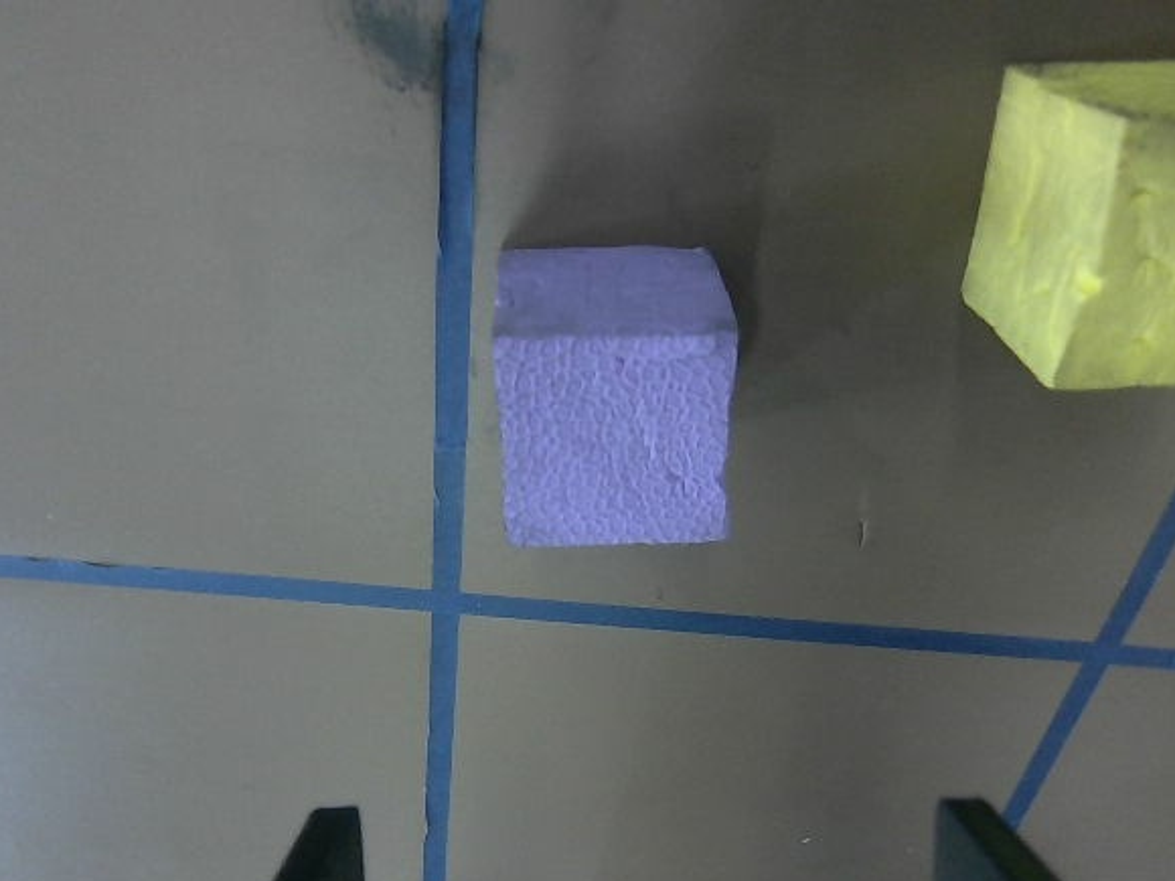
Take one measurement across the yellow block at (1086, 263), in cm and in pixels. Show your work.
Real size ≈ 8.1 cm
Endpoints: (1086, 63), (1086, 389)
Size in the image = 389 - 63 = 326 px
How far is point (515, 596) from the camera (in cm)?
33.0
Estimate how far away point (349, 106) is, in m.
0.244
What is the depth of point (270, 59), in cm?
23.8
